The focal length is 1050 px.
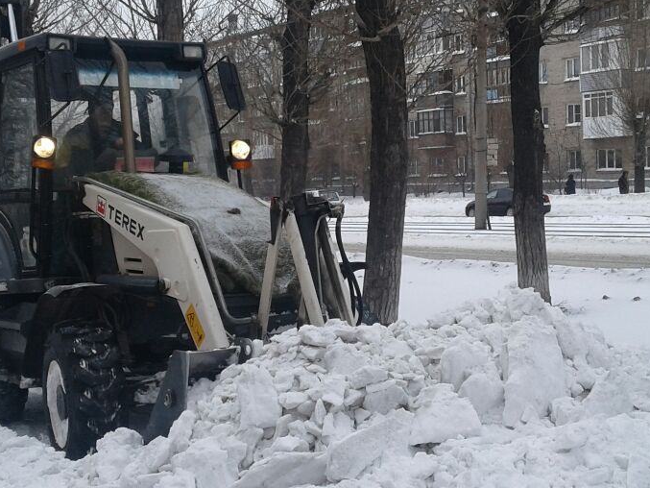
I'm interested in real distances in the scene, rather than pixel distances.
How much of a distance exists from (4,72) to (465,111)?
53.3m

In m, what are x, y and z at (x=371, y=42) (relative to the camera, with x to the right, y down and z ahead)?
(0.43, -1.89, 9.79)

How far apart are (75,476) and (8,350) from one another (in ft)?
7.77

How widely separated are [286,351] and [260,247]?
1.07 metres

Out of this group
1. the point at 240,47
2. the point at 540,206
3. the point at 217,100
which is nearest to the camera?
the point at 217,100

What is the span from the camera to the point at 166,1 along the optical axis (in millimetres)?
13146

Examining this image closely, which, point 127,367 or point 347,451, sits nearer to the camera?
point 347,451

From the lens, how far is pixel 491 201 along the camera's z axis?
3875cm

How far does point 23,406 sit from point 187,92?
2.70 m

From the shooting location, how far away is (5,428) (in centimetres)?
751

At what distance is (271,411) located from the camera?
5.14 meters

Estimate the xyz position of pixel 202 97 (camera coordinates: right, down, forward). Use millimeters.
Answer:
(-909, -1084, 7726)

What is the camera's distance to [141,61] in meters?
7.53

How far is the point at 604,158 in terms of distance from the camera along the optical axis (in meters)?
54.6

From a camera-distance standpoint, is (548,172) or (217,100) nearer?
(217,100)

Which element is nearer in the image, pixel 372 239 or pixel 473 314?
pixel 473 314

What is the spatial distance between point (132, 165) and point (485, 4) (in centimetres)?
420

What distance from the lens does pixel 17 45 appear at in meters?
7.51

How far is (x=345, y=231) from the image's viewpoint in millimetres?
33190

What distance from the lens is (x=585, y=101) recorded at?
5353cm

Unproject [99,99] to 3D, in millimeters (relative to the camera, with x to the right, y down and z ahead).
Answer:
(-1566, -1003, 7242)

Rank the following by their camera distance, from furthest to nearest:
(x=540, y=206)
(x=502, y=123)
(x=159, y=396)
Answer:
(x=502, y=123), (x=540, y=206), (x=159, y=396)

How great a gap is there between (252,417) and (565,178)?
5024 cm
